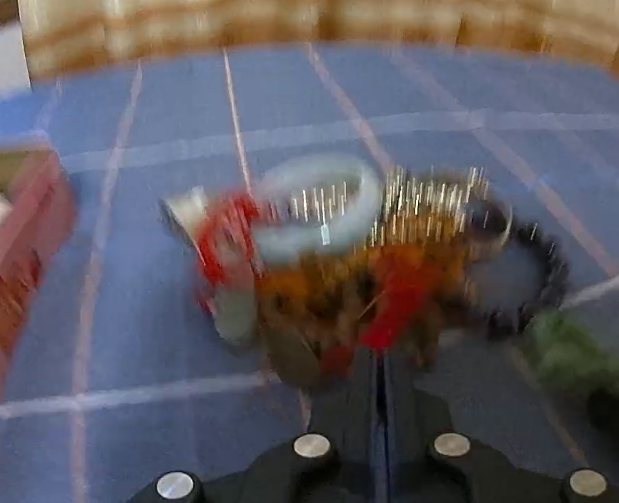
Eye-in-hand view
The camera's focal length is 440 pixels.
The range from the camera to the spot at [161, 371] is 0.167 m.
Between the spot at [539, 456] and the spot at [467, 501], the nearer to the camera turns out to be the spot at [467, 501].
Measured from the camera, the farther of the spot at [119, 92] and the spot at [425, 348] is the spot at [119, 92].
